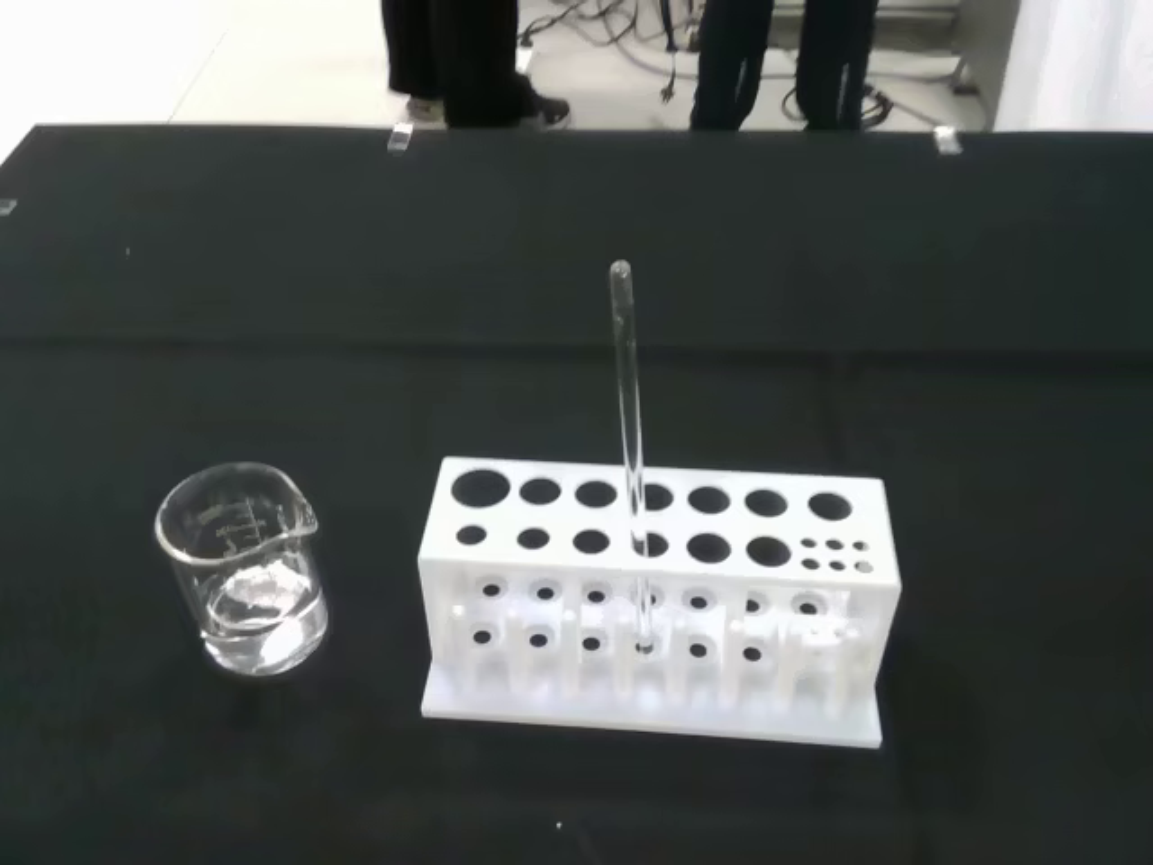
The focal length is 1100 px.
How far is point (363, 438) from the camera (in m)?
0.720
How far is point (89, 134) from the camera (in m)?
1.043
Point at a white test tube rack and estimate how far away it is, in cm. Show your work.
Location: (775, 581)
Edges: (422, 588), (895, 614)
Apparent span = √((895 − 422)² + (614 − 588)²) = 474 px
True span ≈ 22.7 cm
Distance = focal length × true span / apparent span = 1100 × 22.7 / 474 = 52.7 cm
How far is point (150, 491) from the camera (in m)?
0.689
